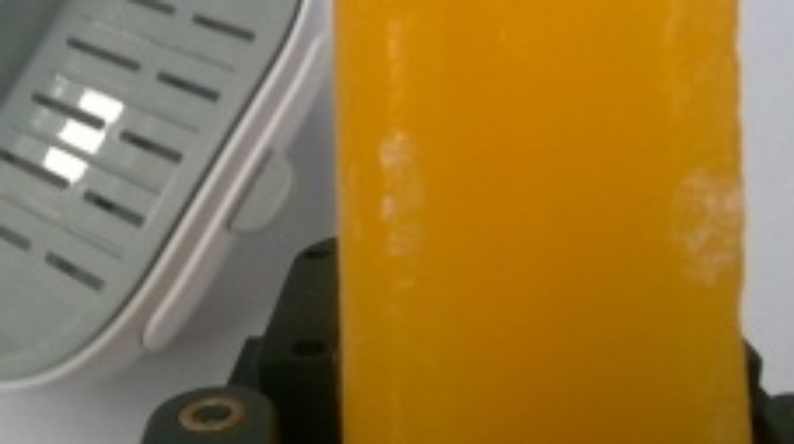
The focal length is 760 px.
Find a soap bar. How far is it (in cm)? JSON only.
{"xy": [543, 372], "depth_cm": 6.9}
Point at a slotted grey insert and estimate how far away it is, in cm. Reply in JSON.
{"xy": [47, 159], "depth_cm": 18.0}
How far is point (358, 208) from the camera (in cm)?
7.1
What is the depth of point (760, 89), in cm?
21.4
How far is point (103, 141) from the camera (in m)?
0.176
